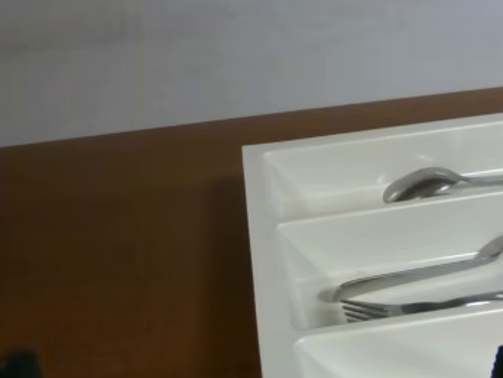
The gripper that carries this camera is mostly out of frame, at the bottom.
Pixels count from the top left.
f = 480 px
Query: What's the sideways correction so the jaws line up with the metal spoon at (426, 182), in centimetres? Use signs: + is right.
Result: 13.8
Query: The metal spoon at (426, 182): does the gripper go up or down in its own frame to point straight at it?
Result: down
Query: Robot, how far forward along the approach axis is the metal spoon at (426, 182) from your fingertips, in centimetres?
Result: 32.0
